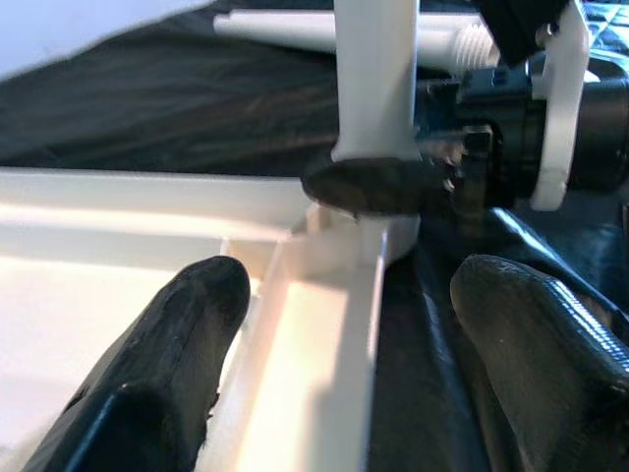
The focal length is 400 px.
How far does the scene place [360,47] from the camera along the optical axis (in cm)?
17.0

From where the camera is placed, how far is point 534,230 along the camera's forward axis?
0.788ft

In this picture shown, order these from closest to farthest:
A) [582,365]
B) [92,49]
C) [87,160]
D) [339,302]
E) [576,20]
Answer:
[582,365]
[576,20]
[339,302]
[87,160]
[92,49]

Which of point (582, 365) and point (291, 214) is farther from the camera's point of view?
point (291, 214)

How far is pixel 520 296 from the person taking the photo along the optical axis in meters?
0.076

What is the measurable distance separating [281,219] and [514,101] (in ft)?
0.446

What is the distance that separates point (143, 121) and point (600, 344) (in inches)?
15.89

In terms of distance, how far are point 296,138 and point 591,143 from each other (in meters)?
0.224

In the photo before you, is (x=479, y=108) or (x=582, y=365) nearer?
(x=582, y=365)

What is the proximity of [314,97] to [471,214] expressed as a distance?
0.828 feet

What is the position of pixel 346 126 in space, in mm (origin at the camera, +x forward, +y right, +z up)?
(195, 15, 52)

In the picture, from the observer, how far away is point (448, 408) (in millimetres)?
163

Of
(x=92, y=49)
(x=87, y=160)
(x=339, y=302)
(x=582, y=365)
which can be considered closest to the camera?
(x=582, y=365)

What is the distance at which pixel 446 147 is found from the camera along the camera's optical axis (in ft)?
0.550

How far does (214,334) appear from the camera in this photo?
81 mm

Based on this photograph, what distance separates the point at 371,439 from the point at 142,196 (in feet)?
0.635

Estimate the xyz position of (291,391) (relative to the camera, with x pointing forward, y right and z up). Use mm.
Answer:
(171, -11, -67)

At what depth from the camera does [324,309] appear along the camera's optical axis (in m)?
0.200

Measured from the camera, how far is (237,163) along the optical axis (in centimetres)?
31.3

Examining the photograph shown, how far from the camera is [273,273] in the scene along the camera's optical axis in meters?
0.199

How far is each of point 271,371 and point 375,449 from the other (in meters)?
0.054

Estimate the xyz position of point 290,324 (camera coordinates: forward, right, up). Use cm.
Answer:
(19.5, -1.3, -4.4)

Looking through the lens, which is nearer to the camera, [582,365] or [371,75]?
[582,365]
